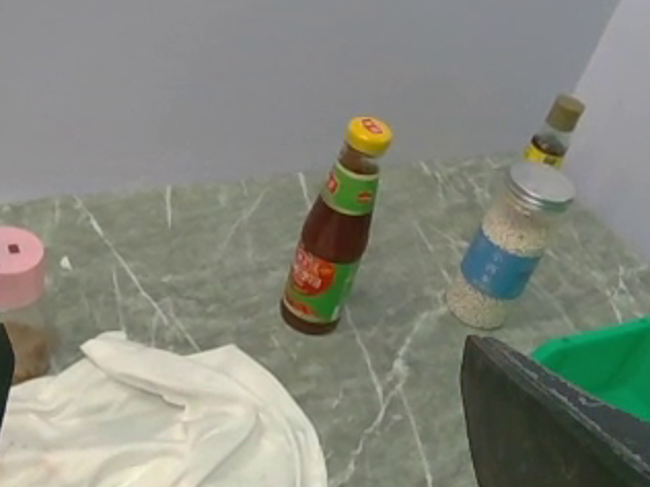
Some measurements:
Pixel 134,196 sits 76.2 centimetres from the camera.
From pixel 134,196 to pixel 437,397 it is 33.8 centimetres.
In this image, the depth of pixel 593,387 is roughly 70.1 centimetres.
The estimated distance from pixel 626,387 to pixel 262,44 is 44.5 centimetres.
In terms of distance to the camera, between pixel 636,62 and pixel 262,44 the larger belongs to pixel 636,62.
As far as I can tell, pixel 437,397 is 66.0 centimetres from the camera.
The estimated depth of pixel 519,245 from the camera is 68.2 centimetres.
